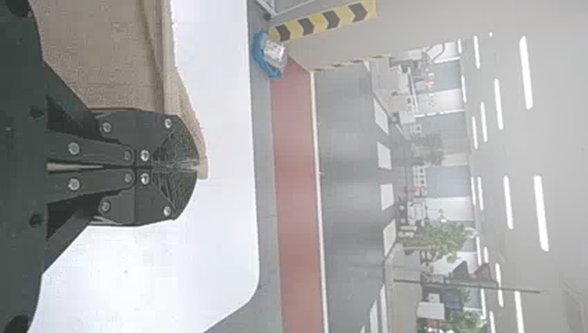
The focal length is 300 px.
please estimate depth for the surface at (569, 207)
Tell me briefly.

Somewhere near 3.99 m.

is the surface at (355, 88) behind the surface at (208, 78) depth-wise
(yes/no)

yes

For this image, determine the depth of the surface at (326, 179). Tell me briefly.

The surface at (326, 179) sits about 3.34 m away.

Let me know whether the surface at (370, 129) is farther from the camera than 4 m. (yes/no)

yes

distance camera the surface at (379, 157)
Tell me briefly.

Maybe 6.53 m.

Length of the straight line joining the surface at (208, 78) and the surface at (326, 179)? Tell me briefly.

I get 2.99 m.

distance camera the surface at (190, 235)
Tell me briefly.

Roughly 0.34 m from the viewpoint.

